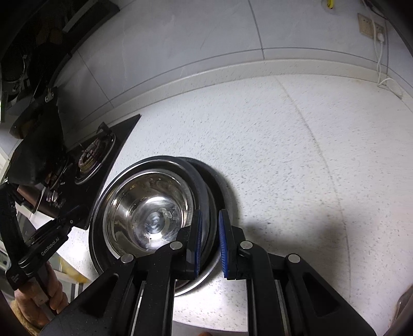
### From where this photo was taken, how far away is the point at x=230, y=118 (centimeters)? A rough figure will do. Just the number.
30

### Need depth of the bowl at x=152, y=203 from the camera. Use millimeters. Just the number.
201

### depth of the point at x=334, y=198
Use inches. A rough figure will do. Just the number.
6

